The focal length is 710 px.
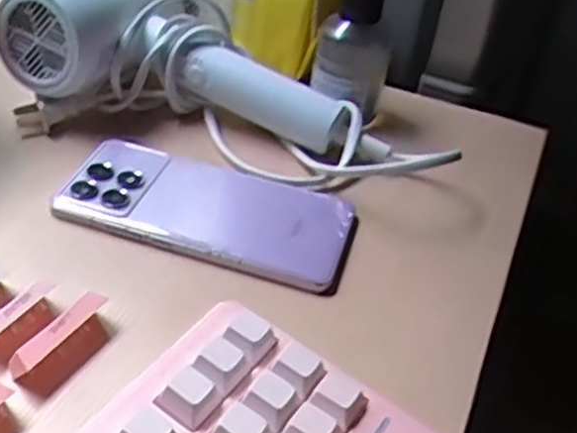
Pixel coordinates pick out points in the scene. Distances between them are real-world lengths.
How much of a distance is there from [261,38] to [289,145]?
0.09 m

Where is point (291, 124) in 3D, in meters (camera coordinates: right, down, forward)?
(0.002, -0.057, 0.442)

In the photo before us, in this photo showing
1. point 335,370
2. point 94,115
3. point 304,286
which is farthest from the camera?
point 94,115

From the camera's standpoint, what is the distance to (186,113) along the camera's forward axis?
1.496 ft

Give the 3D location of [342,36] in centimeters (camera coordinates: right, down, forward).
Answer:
(3.4, -11.3, 44.6)

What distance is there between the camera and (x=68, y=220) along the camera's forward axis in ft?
1.22

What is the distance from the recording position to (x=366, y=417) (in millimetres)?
274

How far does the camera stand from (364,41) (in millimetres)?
435

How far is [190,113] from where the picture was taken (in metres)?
0.46

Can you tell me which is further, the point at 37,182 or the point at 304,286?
the point at 37,182

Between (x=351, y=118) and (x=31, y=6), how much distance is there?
0.20 metres

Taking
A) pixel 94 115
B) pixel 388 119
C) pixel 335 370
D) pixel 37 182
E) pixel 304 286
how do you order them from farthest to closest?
pixel 388 119, pixel 94 115, pixel 37 182, pixel 304 286, pixel 335 370

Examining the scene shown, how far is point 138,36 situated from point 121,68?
0.093 ft

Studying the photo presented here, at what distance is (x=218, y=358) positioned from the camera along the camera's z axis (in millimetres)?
269

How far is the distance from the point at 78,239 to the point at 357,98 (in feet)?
0.65

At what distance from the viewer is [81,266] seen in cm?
35.7

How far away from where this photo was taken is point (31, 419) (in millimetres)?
281

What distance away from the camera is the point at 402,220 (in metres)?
0.42

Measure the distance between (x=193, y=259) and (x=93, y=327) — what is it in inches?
2.61

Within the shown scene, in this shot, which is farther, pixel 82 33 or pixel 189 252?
pixel 82 33

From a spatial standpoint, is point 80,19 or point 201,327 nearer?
point 201,327

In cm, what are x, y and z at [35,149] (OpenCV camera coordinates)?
(-15.5, -4.1, 42.1)

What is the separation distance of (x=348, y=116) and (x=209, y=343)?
20.3 centimetres
